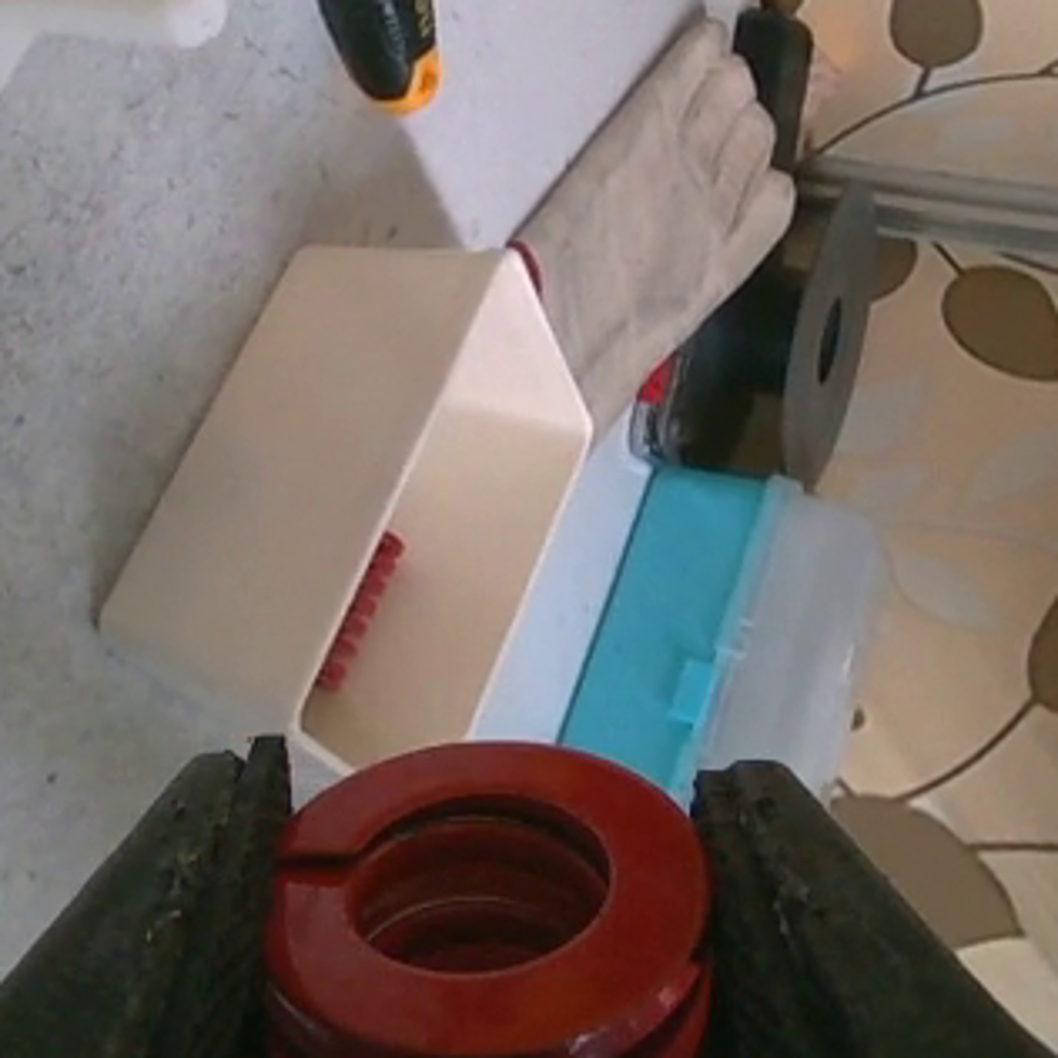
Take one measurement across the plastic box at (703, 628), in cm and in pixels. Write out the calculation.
Physical span ≈ 14.1 cm
Endpoints: (612, 597), (856, 681)
Apparent span = √((856 - 612)² + (681 - 597)²) = 258 px
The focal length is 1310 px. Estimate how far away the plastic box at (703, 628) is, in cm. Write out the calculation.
Distance = focal length · physical span / apparent span = 1310 · 14.1 / 258 = 71.6 cm
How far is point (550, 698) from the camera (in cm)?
67.7
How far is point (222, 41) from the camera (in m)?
0.35
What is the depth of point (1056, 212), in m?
0.87
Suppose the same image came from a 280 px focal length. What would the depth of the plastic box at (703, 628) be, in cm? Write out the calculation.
Distance = focal length · physical span / apparent span = 280 · 14.1 / 258 = 15.3 cm
